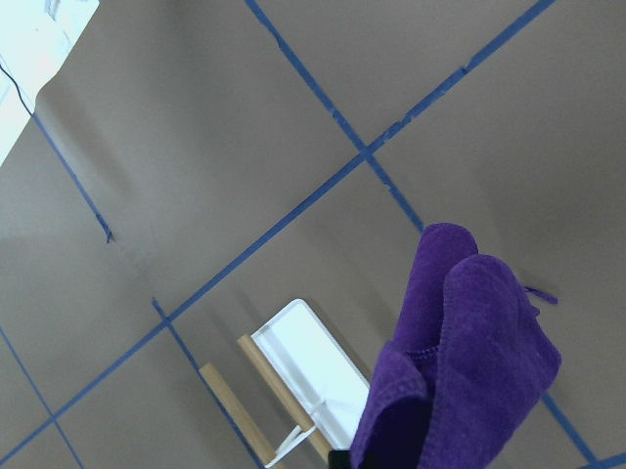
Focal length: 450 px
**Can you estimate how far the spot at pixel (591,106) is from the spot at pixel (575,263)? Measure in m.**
0.144 metres

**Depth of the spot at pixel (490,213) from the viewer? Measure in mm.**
451 millimetres

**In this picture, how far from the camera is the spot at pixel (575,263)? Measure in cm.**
42.6 centimetres

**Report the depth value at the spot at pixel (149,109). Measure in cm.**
61.8 centimetres

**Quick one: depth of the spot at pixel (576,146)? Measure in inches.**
16.1 inches

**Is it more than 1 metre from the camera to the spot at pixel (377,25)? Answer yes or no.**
no

